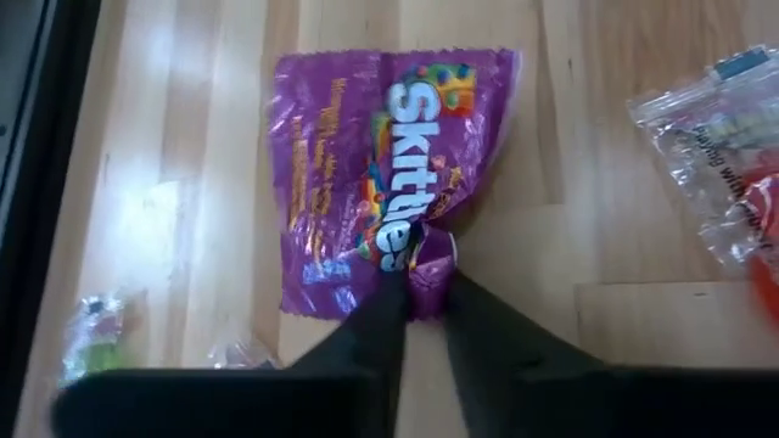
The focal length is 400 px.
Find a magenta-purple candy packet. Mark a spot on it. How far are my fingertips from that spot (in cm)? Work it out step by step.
Where the fingertips would meet: at (428, 291), depth ≈ 11.0 cm
Magenta-purple candy packet: at (385, 127), depth ≈ 10.4 cm
Forward = object depth - fingertip depth = 10.4 - 11.0 = -0.6 cm
Right of the fingertips ≈ -1.2 cm
Down from the fingertips ≈ -4.4 cm
Total distance = sqrt(forward^2 + right^2 + down^2) = sqrt((-0.6)^2 + (-1.2)^2 + (-4.4)^2) = 4.6 cm
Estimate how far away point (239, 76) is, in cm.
16.0
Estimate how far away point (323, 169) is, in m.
0.109
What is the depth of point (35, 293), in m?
0.184
